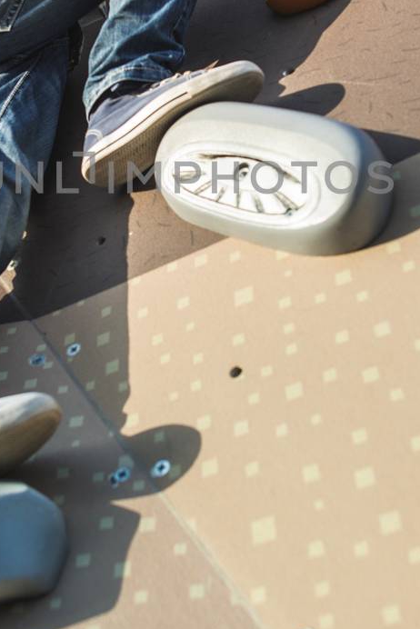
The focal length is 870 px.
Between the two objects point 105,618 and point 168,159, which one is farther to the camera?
point 168,159

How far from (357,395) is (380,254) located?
20 cm

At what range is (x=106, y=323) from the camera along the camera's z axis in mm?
1230

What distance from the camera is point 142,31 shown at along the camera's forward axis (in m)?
1.35

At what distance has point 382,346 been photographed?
1.02 meters

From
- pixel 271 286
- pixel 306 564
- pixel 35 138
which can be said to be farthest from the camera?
pixel 35 138

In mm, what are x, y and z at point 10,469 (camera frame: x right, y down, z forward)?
(-235, 178, 1062)

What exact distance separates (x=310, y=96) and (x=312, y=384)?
1.78 feet

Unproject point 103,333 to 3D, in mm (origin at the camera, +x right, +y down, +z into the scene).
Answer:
(-148, 23, 1220)

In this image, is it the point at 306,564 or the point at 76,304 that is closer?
the point at 306,564

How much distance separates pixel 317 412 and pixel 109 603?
0.29m

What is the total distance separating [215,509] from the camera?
3.23 ft

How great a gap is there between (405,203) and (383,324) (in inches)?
7.6

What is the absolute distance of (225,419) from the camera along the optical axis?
1053 millimetres

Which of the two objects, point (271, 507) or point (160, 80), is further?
point (160, 80)

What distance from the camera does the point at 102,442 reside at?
1.09 m

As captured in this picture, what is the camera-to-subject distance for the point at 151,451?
3.49 feet

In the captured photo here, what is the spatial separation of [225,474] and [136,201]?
0.52 meters

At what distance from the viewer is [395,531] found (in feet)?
2.94

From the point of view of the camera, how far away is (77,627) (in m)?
0.93

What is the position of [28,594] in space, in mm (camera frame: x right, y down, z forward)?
(-186, 280, 943)

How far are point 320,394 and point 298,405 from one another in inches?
1.1

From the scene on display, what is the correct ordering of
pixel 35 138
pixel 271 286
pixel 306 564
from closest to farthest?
pixel 306 564 → pixel 271 286 → pixel 35 138
